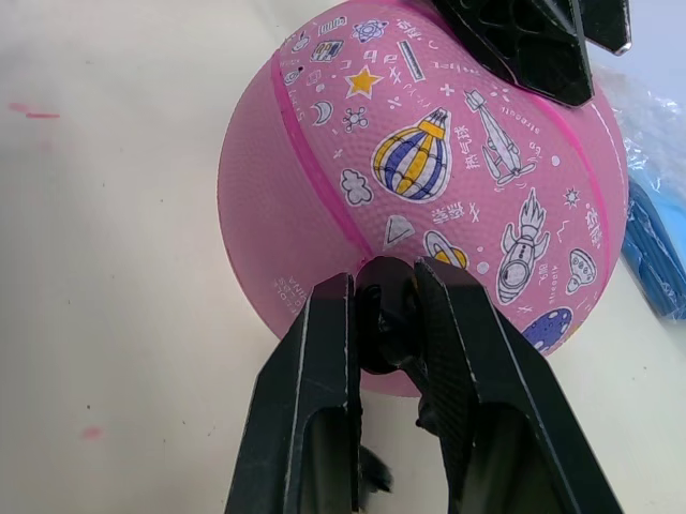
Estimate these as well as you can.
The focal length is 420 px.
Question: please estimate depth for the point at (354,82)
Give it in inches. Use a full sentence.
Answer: The point at (354,82) sits 4 inches from the camera.

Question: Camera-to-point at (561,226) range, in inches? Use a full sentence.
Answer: The depth of the point at (561,226) is 4 inches.

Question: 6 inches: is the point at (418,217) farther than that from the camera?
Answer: No.

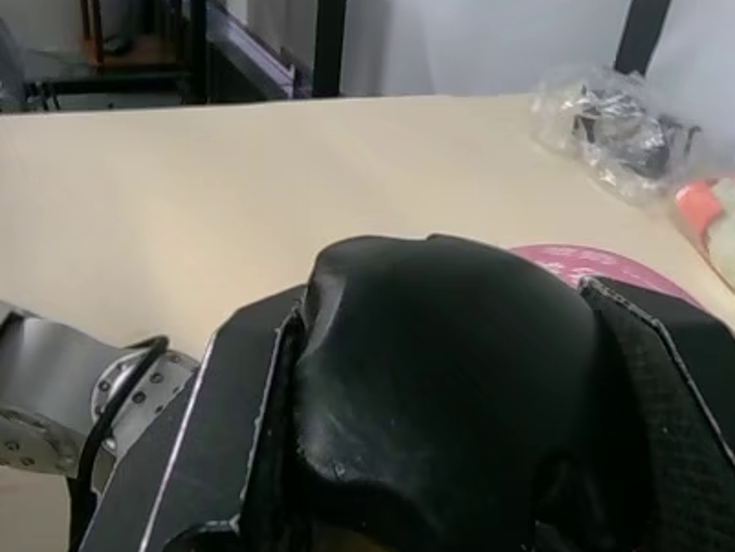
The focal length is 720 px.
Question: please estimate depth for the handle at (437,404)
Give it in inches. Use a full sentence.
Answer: The handle at (437,404) sits 3 inches from the camera.

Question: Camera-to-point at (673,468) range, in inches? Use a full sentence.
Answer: The depth of the point at (673,468) is 3 inches.

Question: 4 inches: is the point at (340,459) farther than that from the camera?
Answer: No.

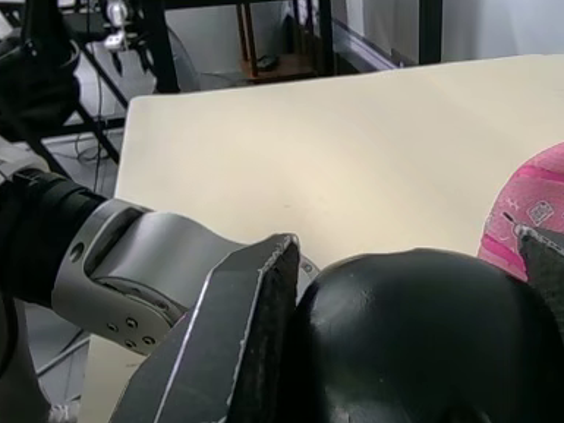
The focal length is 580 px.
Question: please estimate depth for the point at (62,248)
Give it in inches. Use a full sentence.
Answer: The point at (62,248) sits 11 inches from the camera.

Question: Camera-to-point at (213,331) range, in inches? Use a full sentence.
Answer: The depth of the point at (213,331) is 3 inches.

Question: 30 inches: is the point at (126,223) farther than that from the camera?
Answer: No.

